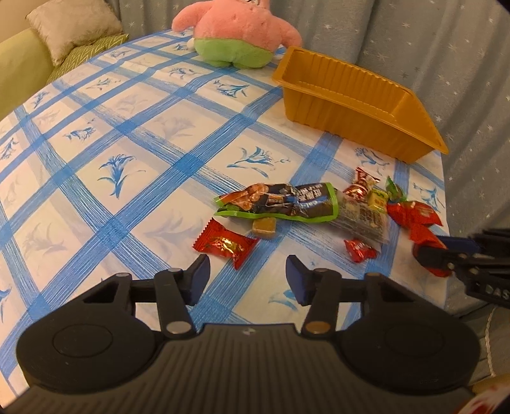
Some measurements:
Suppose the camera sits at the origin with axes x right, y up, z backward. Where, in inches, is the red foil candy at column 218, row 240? (-1.0, -1.3, -7.6)
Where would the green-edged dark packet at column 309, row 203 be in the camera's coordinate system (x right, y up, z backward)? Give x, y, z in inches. (2.2, -0.1, -8.4)
